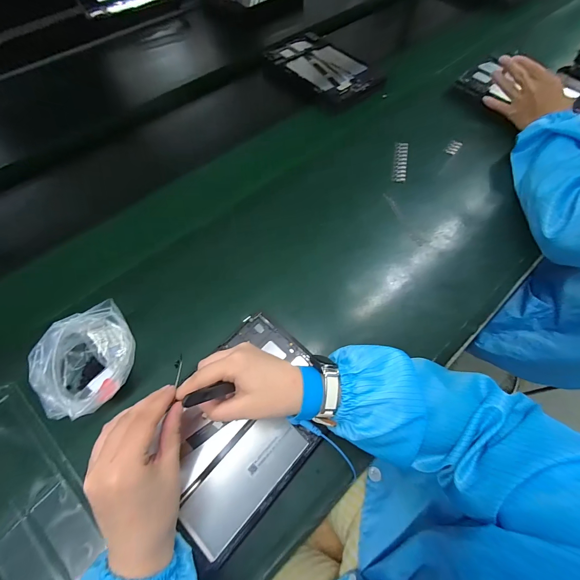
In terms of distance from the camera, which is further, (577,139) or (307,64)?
(307,64)

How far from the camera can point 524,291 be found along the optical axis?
1.805ft

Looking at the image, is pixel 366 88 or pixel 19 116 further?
pixel 19 116

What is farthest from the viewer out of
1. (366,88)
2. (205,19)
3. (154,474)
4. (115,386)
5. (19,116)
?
(205,19)

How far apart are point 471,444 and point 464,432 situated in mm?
11

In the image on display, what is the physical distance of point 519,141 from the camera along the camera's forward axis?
492 millimetres

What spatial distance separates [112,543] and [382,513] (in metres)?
0.352

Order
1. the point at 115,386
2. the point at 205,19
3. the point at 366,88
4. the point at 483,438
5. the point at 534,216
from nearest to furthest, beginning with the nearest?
the point at 483,438, the point at 115,386, the point at 534,216, the point at 366,88, the point at 205,19

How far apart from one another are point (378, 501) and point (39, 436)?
44.5 centimetres

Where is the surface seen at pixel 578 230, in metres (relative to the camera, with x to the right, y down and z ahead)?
(0.375, -0.078, 0.380)

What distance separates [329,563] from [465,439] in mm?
339

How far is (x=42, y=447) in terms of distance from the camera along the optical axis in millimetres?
329

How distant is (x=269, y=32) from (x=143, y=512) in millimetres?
1138

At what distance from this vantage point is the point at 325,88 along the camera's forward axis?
589 mm

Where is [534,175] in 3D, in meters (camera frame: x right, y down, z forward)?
(0.373, -0.174, 0.444)

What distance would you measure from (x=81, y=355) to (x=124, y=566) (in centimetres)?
23.9

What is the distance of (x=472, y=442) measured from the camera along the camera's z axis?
0.275 metres

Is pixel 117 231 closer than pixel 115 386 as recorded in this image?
No

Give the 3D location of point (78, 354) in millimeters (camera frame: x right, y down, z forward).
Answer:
(-264, 81, 363)

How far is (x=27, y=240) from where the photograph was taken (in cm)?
63.0

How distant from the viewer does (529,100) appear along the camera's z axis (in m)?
0.503

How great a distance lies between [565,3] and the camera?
0.824 metres

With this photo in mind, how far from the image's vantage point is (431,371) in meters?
0.318
